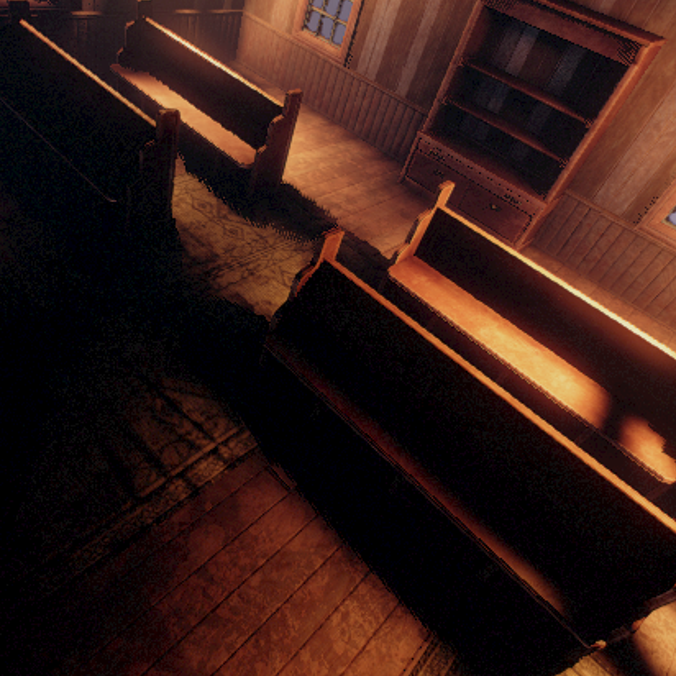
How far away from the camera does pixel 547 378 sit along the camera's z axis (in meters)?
4.79

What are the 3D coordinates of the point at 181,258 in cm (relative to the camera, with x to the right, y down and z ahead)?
(-162, -82, 519)

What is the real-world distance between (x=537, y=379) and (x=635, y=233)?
127 inches

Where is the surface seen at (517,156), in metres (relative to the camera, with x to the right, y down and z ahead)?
(2.36, -2.45, 7.28)

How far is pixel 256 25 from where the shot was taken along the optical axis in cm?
896

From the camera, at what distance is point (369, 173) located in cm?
781

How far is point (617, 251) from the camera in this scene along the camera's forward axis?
7002 mm

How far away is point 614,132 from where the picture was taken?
21.4 ft

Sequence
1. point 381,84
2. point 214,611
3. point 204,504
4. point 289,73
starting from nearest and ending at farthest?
point 214,611, point 204,504, point 381,84, point 289,73

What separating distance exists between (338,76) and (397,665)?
8027mm

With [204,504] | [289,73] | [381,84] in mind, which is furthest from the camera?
[289,73]

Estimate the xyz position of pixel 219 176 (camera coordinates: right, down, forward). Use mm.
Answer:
(-1547, -2078, 6505)

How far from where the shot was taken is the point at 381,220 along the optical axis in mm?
6929

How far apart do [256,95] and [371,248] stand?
2.27 meters

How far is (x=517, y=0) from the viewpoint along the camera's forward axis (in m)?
6.10

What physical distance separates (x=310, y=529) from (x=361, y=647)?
2.49ft

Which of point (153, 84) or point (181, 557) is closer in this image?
point (181, 557)

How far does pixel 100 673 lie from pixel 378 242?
510 centimetres

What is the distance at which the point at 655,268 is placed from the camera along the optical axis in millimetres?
6827

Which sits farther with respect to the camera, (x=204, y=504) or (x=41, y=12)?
(x=41, y=12)

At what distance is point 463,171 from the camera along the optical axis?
23.6 ft

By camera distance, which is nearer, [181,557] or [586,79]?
[181,557]

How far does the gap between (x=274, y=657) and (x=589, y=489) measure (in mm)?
2130
